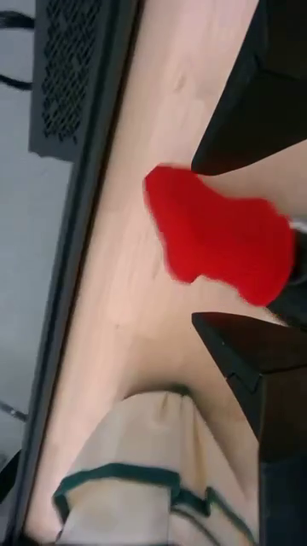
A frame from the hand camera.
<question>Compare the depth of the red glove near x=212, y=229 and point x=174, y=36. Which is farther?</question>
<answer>point x=174, y=36</answer>
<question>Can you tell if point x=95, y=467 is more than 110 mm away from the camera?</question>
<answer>yes</answer>
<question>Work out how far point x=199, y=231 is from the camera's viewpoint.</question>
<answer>158 mm</answer>
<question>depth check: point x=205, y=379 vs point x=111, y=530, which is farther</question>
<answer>point x=205, y=379</answer>
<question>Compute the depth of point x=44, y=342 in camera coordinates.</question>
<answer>279 mm</answer>
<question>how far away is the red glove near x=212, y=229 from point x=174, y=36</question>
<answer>136 mm</answer>
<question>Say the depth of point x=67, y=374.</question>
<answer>302 mm</answer>
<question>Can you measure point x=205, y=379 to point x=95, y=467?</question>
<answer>116 mm</answer>
